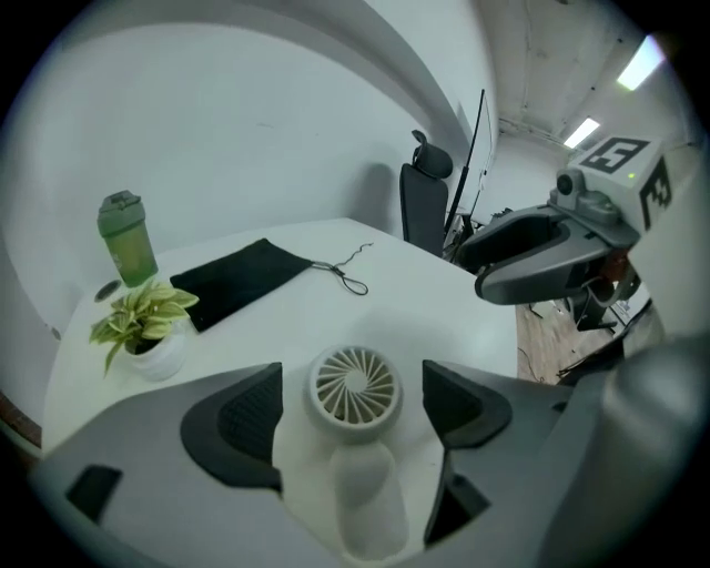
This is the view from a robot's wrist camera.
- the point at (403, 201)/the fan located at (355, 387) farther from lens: point at (403, 201)
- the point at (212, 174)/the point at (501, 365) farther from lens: point at (212, 174)
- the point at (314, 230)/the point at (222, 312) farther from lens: point at (314, 230)
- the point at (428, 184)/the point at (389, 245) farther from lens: point at (428, 184)
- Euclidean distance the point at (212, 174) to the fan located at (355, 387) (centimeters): 53.4
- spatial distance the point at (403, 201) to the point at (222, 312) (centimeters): 62.9
